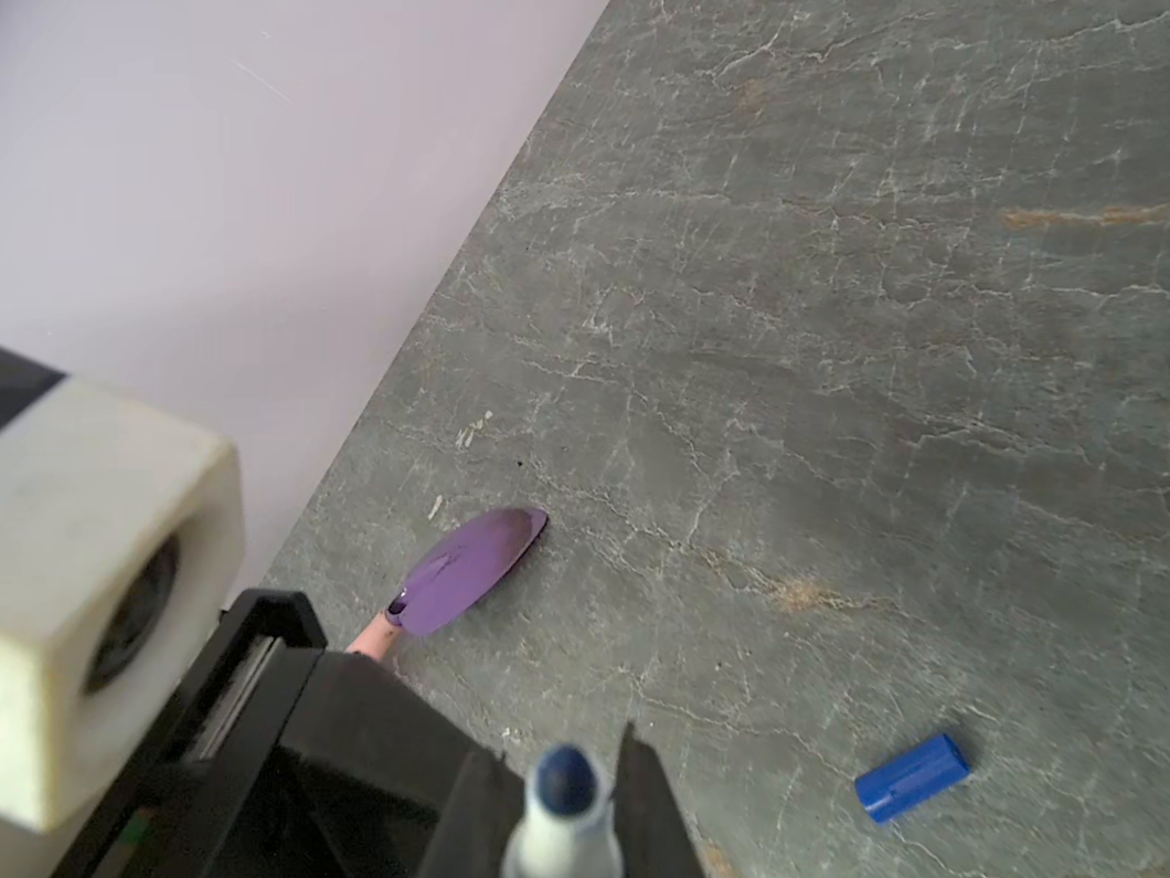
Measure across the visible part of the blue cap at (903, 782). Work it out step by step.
Real size ≈ 3.5 cm
Opposite edges: (862, 805), (959, 753)
Size in the image = √((959 - 862)² + (805 - 753)²) = 110 px
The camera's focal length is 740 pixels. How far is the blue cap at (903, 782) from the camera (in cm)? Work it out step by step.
Depth = focal length × real size / size in the image = 740 × 3.5 / 110 = 23.5 cm
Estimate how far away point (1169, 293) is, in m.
0.255
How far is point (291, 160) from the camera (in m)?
0.576
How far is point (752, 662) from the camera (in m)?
0.305
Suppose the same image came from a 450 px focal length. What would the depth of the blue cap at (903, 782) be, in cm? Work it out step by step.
Depth = focal length × real size / size in the image = 450 × 3.5 / 110 = 14.3 cm
